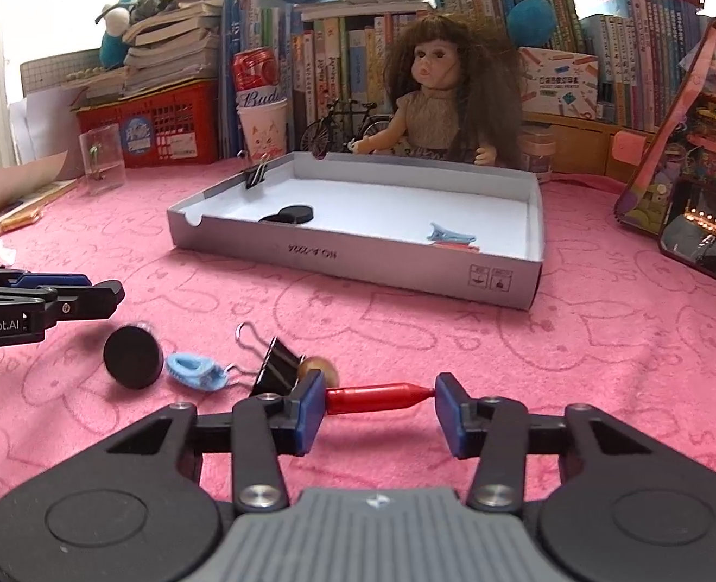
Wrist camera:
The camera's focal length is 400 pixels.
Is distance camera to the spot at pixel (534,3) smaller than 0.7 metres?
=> yes
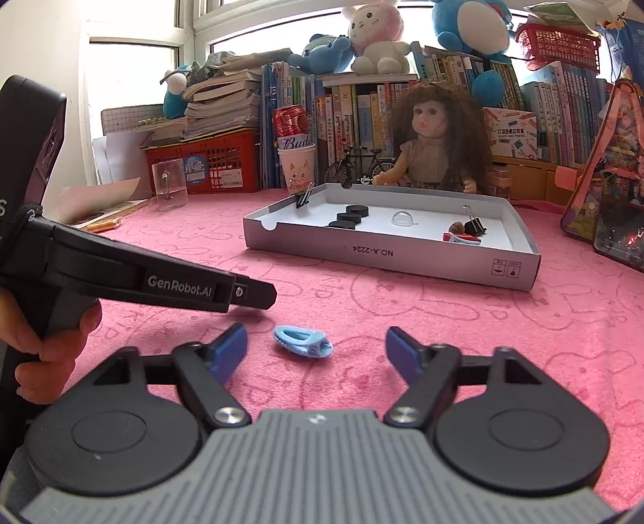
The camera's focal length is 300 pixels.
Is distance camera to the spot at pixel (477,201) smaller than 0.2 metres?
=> no
